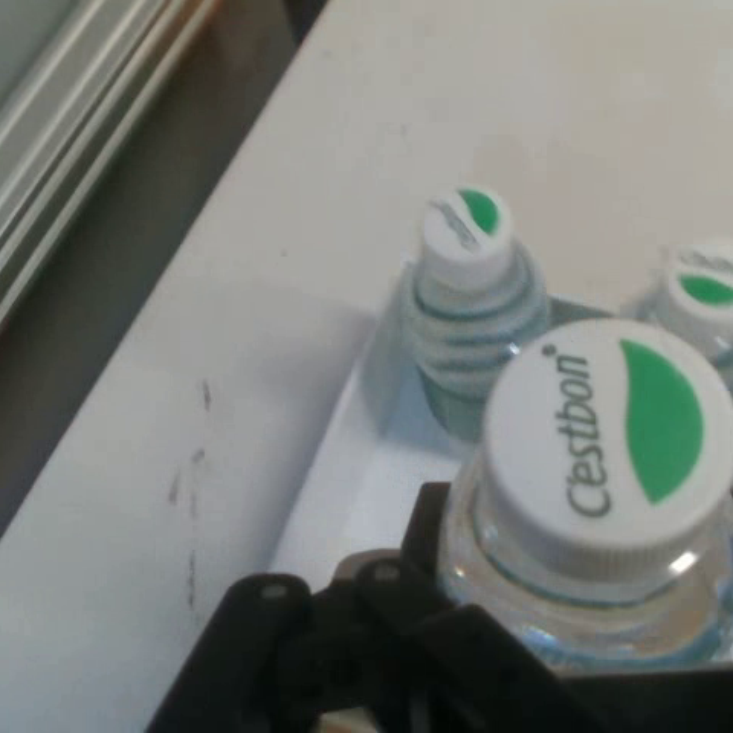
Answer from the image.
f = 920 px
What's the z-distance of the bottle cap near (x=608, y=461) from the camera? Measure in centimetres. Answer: 12.5
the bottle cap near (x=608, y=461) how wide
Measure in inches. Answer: 1.3
